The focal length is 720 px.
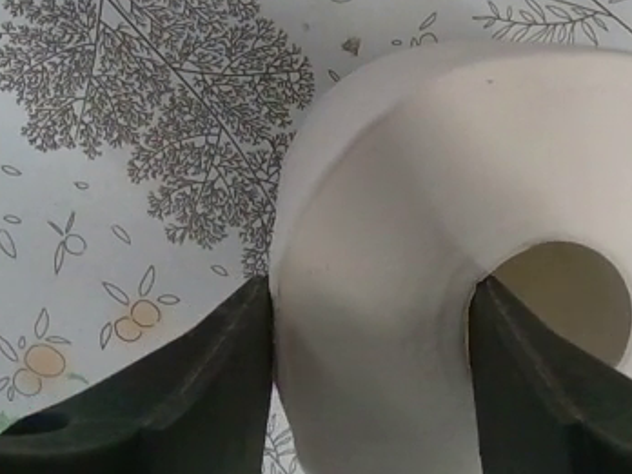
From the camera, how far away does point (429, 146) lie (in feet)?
0.41

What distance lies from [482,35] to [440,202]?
0.363ft

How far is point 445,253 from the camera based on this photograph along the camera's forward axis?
13.1cm

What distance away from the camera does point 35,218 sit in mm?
231

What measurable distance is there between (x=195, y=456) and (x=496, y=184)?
73 mm

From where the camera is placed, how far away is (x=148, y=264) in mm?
236

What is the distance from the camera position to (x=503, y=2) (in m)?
0.22

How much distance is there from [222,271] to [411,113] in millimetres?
127

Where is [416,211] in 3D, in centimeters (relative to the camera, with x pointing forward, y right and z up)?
(12.9, 1.8, 0.5)

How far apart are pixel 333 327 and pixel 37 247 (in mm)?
135

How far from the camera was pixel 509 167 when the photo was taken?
0.13 metres

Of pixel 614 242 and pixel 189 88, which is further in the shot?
pixel 189 88

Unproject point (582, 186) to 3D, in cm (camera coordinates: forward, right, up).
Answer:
(12.9, 4.9, 0.9)

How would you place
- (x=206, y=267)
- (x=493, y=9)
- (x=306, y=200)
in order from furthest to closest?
(x=206, y=267) → (x=493, y=9) → (x=306, y=200)

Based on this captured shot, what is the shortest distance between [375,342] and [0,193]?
14.7cm

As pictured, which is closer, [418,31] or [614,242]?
[614,242]

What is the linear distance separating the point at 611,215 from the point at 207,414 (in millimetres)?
84

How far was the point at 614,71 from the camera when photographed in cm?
12.3

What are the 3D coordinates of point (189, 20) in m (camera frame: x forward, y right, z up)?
(0.215, -0.038, 0.065)

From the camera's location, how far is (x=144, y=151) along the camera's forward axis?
0.741ft

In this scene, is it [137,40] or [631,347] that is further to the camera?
[137,40]

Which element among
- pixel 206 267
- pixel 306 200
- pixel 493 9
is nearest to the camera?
pixel 306 200

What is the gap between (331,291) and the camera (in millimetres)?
132
